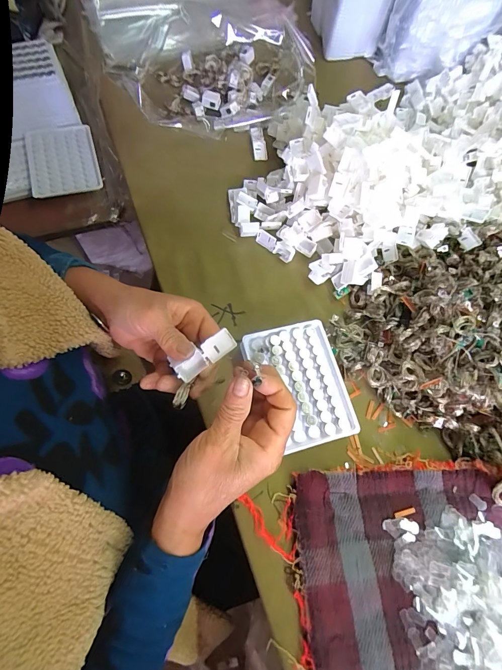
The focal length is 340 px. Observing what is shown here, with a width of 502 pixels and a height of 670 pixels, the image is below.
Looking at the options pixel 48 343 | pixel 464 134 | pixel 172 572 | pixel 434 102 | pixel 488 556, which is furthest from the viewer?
pixel 434 102

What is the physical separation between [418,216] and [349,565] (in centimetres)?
38.3

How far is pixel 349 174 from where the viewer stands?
376 mm

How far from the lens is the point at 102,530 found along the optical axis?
25.4 centimetres

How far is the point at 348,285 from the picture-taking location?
0.423 meters

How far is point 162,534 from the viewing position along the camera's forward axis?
244 millimetres

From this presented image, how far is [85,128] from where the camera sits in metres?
0.522

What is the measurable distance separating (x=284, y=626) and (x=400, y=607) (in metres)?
0.105

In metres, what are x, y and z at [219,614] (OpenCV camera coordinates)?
(-0.041, 0.357, 0.431)

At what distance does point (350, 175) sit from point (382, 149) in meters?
0.041

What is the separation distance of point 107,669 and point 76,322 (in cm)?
26.2

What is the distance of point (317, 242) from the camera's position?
1.429 ft

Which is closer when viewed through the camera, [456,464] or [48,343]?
[48,343]

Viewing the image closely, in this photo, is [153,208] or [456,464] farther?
[153,208]

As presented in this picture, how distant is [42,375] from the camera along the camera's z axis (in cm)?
28.9

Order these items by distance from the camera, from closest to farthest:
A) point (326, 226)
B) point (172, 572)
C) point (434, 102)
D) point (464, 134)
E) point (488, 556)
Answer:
point (172, 572) → point (488, 556) → point (326, 226) → point (464, 134) → point (434, 102)

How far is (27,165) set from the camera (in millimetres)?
493

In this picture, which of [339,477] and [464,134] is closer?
[339,477]

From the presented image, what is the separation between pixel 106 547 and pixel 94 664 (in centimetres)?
7.5

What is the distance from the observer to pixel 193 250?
0.430m

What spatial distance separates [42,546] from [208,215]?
390 mm

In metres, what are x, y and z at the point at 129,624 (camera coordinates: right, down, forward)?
(-0.087, 0.207, 0.242)

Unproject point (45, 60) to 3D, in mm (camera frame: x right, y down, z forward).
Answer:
(-296, -394, 485)
